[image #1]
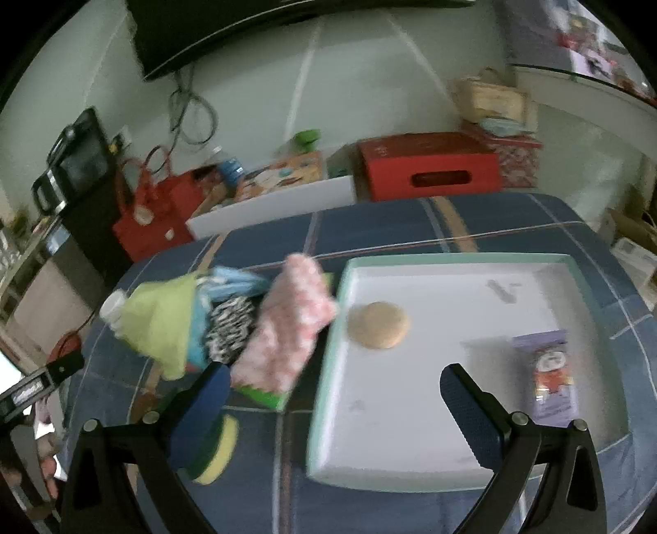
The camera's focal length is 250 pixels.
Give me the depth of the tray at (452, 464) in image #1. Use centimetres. ~14.5 centimeters
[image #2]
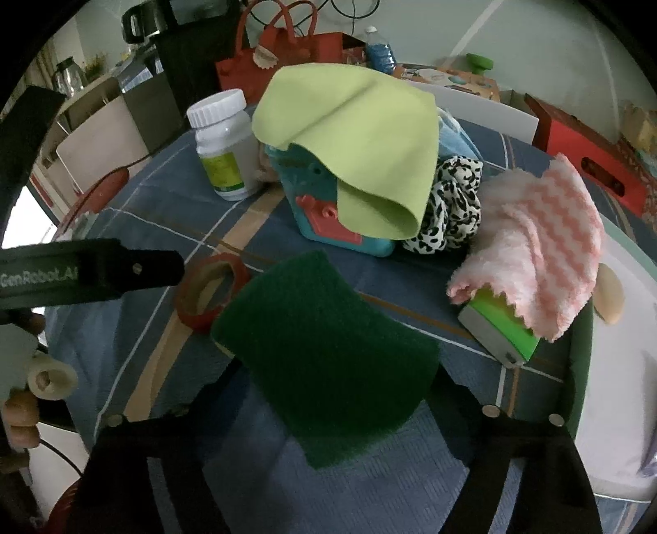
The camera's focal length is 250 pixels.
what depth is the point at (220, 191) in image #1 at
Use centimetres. ~68.5 centimeters
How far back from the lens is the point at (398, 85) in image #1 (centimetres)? ~53.2 centimeters
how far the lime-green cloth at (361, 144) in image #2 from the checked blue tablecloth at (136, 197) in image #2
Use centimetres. ~33.3 centimeters
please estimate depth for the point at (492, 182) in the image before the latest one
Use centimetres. ~47.1 centimeters
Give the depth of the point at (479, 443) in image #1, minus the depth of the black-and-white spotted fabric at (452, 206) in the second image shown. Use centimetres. -5.8 centimeters
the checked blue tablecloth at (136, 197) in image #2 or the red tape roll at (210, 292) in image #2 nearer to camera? the red tape roll
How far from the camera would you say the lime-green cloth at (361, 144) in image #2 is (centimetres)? ~8.9 centimeters
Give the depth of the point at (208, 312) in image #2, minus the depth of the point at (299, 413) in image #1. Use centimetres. -6.8 centimeters
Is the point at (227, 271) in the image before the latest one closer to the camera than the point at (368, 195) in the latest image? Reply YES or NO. NO
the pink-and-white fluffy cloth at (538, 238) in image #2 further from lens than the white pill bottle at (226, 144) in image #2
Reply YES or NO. NO
